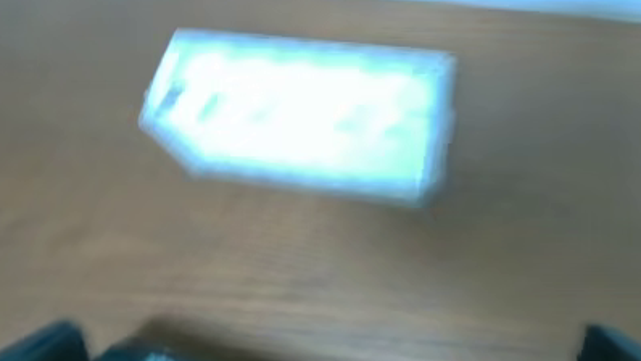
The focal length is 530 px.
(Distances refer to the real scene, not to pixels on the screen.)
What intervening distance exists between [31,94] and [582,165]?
0.439 meters

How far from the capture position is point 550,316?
1.058ft

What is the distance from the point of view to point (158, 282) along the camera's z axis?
0.375m

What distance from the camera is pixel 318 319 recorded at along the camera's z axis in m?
0.346

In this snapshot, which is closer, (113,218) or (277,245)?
(277,245)

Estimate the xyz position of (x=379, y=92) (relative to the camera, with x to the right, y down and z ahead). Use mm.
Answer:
(33, -49, 294)

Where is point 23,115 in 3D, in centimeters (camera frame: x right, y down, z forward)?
(-24.9, -5.4, 44.6)

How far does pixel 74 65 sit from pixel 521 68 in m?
0.363

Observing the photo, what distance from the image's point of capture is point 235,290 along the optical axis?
1.190ft

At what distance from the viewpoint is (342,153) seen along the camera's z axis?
356 millimetres

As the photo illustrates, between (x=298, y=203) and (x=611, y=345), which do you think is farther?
(x=298, y=203)

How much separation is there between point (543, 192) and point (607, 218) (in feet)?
0.141

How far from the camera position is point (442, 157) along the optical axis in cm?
37.0

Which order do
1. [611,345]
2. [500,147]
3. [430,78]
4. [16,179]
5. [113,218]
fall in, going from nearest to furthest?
[611,345] → [430,78] → [500,147] → [113,218] → [16,179]

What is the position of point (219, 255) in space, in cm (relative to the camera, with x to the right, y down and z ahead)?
(-7.1, 5.3, 37.4)

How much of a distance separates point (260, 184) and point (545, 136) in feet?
0.672

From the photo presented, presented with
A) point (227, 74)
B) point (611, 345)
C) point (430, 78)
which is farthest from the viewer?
point (227, 74)

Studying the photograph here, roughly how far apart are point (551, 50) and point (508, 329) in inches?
8.02

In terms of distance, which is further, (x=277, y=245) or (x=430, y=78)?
(x=277, y=245)

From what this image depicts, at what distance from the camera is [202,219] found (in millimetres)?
386

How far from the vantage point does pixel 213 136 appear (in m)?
0.374

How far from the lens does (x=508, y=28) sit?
39.4 cm

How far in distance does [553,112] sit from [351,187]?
0.152 m
